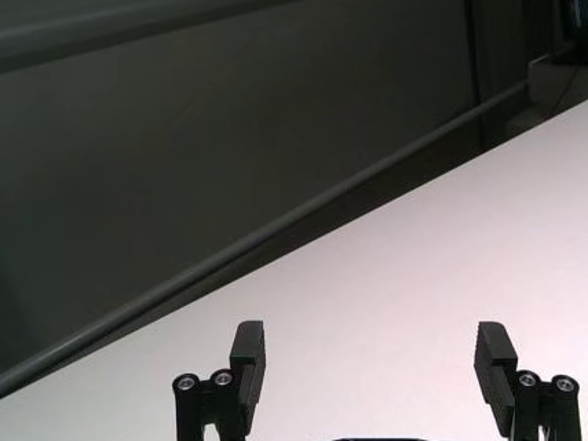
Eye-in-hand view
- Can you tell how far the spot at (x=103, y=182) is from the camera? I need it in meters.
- 0.861 m
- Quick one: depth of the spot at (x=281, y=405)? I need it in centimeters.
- 34.3 cm
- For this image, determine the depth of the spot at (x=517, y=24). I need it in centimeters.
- 155.7 cm
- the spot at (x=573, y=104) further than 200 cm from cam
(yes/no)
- no
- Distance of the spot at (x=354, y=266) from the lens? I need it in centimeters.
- 47.2 cm
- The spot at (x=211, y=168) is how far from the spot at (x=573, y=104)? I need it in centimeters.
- 82.8 cm
